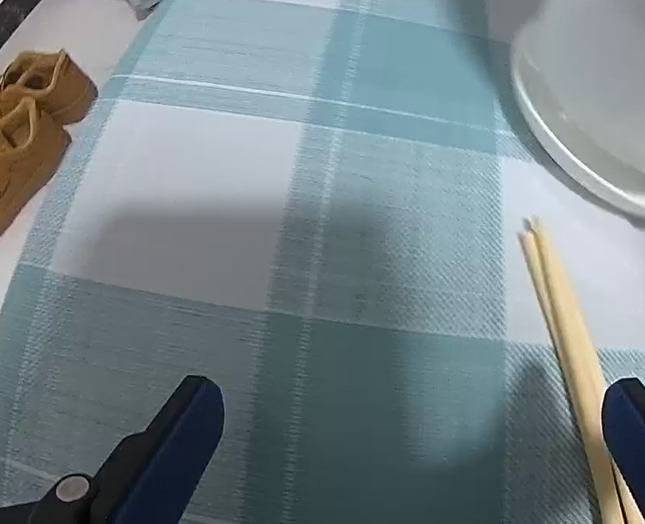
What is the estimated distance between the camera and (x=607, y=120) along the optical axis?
13.5cm

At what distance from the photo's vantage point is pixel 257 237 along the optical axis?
155 millimetres

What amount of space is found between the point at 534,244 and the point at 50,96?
713 mm

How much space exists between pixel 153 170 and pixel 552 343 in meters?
0.14

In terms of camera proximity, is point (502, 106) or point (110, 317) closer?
point (110, 317)

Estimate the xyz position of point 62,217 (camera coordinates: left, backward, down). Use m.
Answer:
(0.091, -0.154, -0.015)

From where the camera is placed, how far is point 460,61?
194 mm

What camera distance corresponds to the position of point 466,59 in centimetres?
19.5

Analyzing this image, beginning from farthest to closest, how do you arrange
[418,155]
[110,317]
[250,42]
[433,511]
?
[250,42]
[418,155]
[110,317]
[433,511]

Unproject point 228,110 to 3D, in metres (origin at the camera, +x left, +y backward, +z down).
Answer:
(0.036, -0.176, -0.056)

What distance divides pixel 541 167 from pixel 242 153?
0.363 ft

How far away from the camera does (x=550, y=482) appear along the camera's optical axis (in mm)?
124

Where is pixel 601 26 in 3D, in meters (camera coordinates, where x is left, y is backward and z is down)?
(-0.079, -0.116, -0.070)

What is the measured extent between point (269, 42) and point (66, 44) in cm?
81.3

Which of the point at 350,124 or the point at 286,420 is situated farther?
the point at 350,124

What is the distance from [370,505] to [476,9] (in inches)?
8.64

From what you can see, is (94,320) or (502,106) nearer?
(94,320)

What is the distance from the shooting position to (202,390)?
10.3 centimetres

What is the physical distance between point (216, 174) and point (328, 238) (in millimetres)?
45

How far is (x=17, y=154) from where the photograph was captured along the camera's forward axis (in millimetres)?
583

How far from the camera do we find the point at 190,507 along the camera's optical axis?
0.395 feet

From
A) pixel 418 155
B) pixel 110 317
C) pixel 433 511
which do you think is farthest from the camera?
pixel 418 155

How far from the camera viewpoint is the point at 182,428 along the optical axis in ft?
0.30
